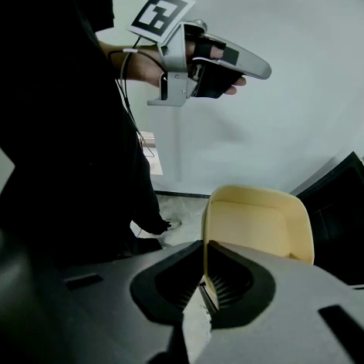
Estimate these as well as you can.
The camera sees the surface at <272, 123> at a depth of 0.434 m.
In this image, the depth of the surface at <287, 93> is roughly 0.295 m.
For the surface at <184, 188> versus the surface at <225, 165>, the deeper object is the surface at <184, 188>.
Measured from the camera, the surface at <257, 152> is 0.608 m away.
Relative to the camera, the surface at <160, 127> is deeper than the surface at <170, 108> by 0.094 m.
